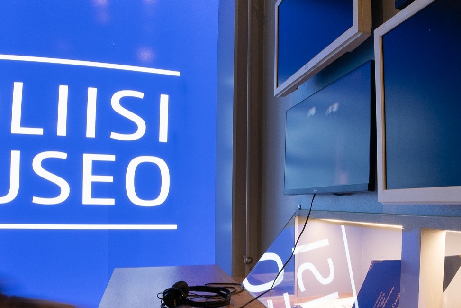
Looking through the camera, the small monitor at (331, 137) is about 45.1 in away.
